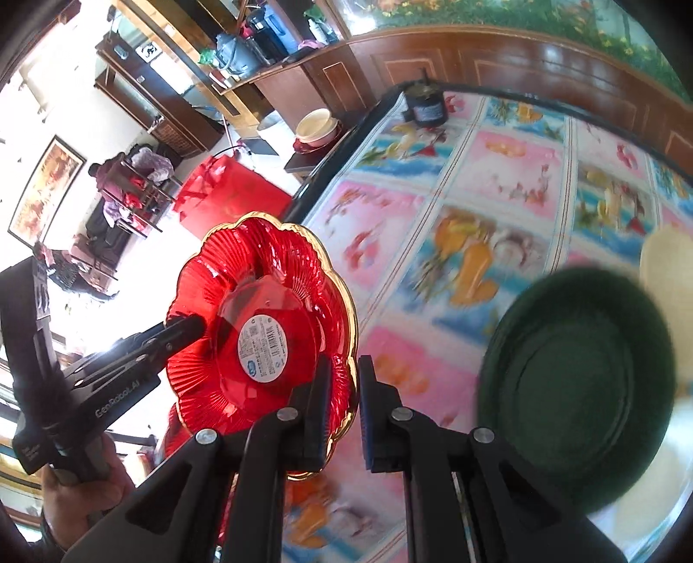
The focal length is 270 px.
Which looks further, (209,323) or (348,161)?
(348,161)

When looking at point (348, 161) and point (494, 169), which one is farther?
point (348, 161)

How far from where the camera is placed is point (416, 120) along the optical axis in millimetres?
316

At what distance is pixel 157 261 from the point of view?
7.032ft

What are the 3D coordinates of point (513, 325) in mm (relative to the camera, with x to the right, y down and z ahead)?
(109, 21, 145)

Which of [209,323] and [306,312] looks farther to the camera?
[209,323]

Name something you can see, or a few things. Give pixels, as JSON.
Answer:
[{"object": "dark green plate", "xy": [576, 389]}, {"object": "cream plate", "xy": [667, 260]}]

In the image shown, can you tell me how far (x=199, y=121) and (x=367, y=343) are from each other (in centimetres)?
373.1

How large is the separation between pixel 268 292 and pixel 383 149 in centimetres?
28.3

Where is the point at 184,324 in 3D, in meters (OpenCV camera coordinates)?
(-0.112, 0.022, 0.162)

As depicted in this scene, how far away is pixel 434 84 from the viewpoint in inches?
10.86

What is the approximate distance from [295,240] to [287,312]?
0.143 ft

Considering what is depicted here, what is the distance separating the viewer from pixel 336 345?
0.415 ft

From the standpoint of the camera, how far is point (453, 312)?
0.716 ft

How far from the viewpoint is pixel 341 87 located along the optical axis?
1.018 metres

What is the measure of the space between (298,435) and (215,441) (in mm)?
25

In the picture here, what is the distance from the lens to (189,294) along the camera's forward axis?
17.2 cm

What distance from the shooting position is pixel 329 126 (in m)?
0.782
